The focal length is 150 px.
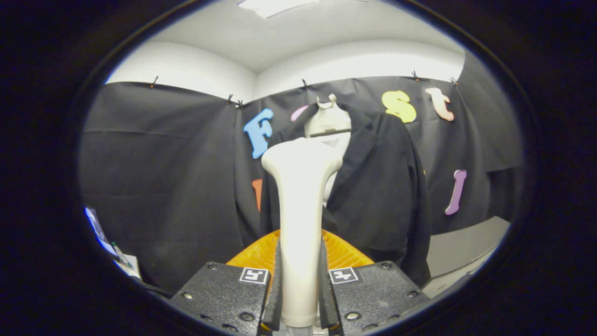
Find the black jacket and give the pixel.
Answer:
(378, 186)

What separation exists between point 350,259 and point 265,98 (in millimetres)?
1207

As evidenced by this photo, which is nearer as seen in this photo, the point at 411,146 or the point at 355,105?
the point at 411,146

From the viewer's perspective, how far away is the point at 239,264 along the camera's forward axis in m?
0.072

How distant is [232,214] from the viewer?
85.5 centimetres

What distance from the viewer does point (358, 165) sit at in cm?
30.8

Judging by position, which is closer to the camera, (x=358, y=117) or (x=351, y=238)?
(x=351, y=238)

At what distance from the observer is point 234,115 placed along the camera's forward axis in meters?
1.031

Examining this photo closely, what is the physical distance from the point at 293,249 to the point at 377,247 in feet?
0.898

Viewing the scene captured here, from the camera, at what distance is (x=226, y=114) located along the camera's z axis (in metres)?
0.963

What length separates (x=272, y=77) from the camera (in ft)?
4.282

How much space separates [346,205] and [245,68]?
2.077m

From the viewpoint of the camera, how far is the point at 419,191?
27.4cm

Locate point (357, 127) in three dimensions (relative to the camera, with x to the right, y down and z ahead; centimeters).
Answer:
(13.5, -11.9, 34.0)

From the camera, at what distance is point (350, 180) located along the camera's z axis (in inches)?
12.46

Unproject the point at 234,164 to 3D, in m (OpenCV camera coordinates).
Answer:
(-0.461, -0.045, 0.948)

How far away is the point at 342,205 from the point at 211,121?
3.315 feet

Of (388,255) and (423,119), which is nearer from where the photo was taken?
(388,255)
